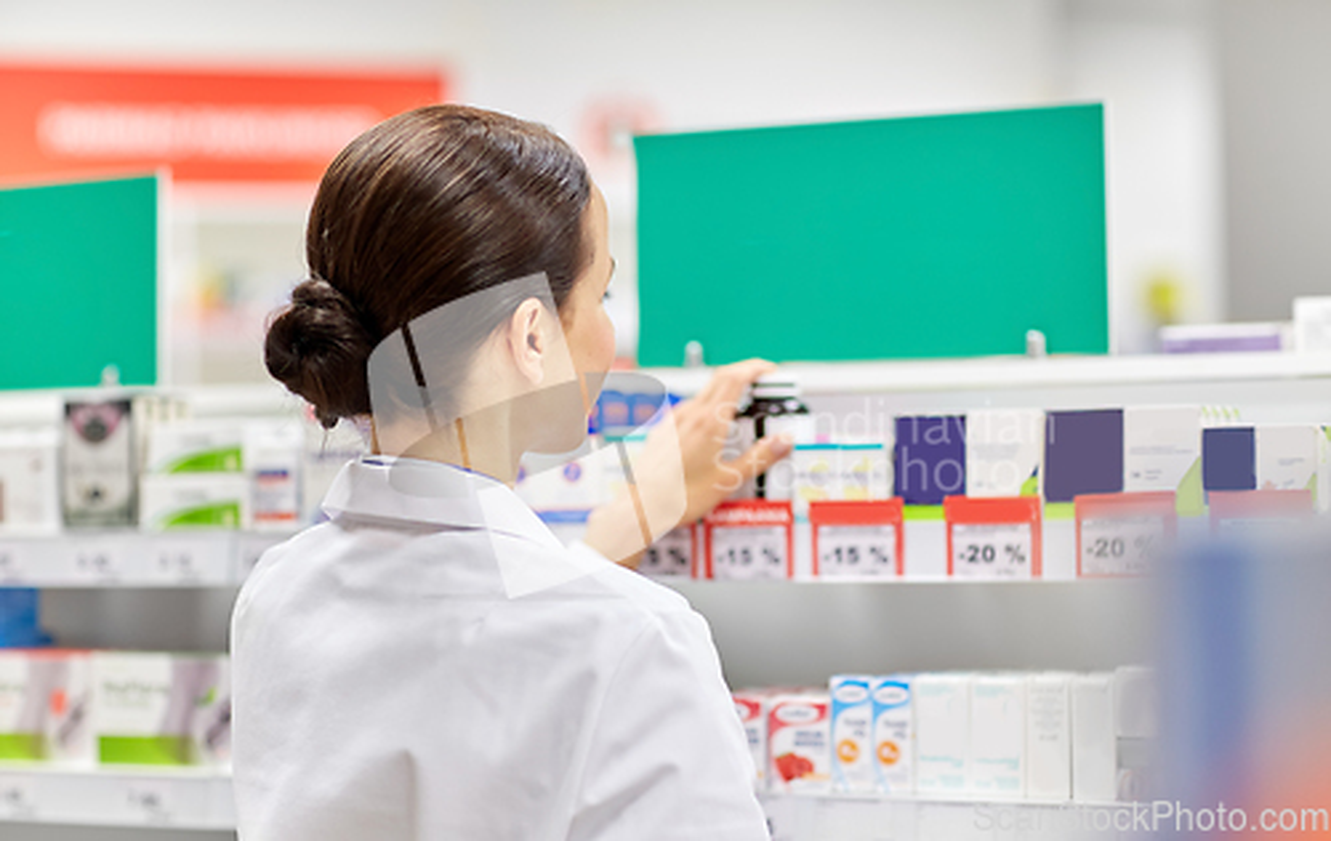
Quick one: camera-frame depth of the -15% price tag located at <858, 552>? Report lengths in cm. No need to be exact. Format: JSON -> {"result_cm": 160}
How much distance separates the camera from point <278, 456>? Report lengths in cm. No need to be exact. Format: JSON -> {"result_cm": 181}
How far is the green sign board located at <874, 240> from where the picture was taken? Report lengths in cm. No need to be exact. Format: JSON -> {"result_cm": 174}
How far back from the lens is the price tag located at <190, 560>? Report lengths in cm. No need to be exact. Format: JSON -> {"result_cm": 180}
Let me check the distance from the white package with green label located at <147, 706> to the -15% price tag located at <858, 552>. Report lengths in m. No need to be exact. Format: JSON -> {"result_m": 0.76}
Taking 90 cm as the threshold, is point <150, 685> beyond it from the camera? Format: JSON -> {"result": true}
